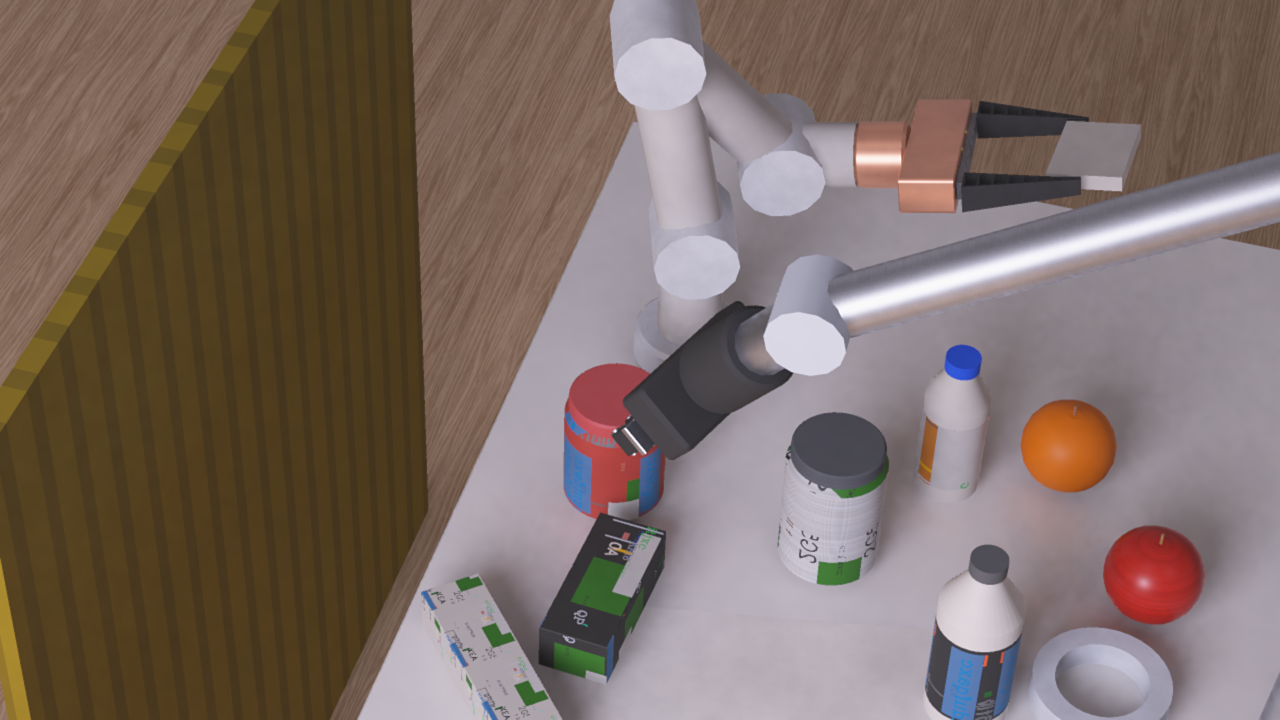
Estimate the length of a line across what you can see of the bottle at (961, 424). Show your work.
Physical size ≈ 5.4 cm
Edge pixels: (921, 418), (986, 428)
Size in pixels = sqrt((986 - 921)^2 + (428 - 418)^2) = 66 px
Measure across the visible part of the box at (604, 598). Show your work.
Physical size ≈ 6.8 cm
Edge pixels: (565, 579), (639, 616)
Size in pixels = sqrt((639 - 565)^2 + (616 - 579)^2) = 83 px
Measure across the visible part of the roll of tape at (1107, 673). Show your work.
Physical size ≈ 11.0 cm
Edge pixels: (1032, 673), (1169, 673)
Size in pixels = 1169 - 1032 = 137 px
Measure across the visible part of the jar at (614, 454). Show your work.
Physical size ≈ 12.9 cm
Edge pixels: (613, 515), (616, 363)
Size in pixels = sqrt((616 - 613)^2 + (515 - 363)^2) = 152 px
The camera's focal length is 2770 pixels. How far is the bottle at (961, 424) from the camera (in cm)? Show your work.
Distance = focal length * physical size / size in pixels = 2770 * 5.4 / 66 = 226.6 cm
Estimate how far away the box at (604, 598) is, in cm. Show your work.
Distance = focal length * physical size / size in pixels = 2770 * 6.8 / 83 = 226.9 cm
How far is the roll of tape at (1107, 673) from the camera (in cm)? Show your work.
Distance = focal length * physical size / size in pixels = 2770 * 11.0 / 137 = 222.4 cm
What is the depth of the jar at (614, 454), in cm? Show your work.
Distance = focal length * physical size / size in pixels = 2770 * 12.9 / 152 = 235.1 cm
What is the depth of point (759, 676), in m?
2.234
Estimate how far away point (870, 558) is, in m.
2.301
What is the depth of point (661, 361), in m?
2.460
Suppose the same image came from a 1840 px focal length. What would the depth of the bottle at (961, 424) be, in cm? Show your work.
Distance = focal length * physical size / size in pixels = 1840 * 5.4 / 66 = 150.5 cm
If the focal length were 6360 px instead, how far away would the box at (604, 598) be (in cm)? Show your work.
Distance = focal length * physical size / size in pixels = 6360 * 6.8 / 83 = 521.1 cm
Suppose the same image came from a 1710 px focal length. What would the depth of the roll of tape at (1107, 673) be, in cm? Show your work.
Distance = focal length * physical size / size in pixels = 1710 * 11.0 / 137 = 137.3 cm
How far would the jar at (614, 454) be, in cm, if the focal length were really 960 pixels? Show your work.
Distance = focal length * physical size / size in pixels = 960 * 12.9 / 152 = 81.5 cm
